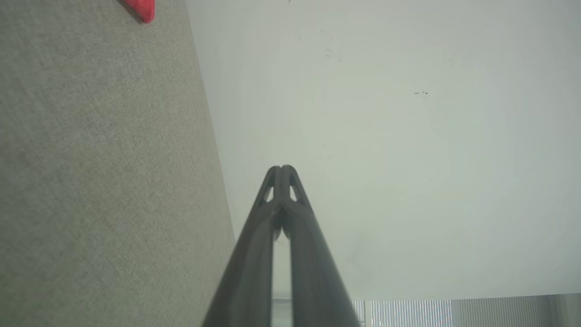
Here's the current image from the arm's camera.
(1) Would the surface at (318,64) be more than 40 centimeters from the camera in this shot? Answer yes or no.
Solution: yes
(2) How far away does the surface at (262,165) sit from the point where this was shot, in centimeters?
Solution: about 70.2 centimeters
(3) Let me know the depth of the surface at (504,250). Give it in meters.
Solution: about 0.832 meters
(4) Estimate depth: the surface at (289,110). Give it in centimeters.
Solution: about 59.9 centimeters
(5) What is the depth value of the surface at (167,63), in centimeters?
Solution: about 24.4 centimeters
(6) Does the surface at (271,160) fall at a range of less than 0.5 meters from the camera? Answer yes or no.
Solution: no
